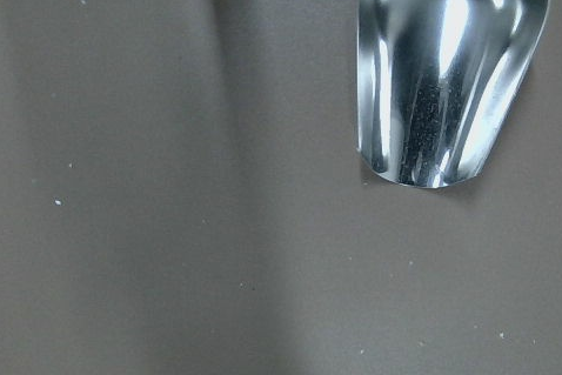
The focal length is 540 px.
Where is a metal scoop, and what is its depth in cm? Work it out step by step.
Pixel: (450, 59)
Endpoints: (356, 65), (528, 65)
Span in the image = 528 − 356 = 172 px
True span ≈ 9.2 cm
Distance = focal length × true span ÷ span in the image = 540 × 9.2 ÷ 172 = 28.9 cm
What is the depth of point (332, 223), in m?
0.322
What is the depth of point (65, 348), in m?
0.328
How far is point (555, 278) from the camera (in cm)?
32.2
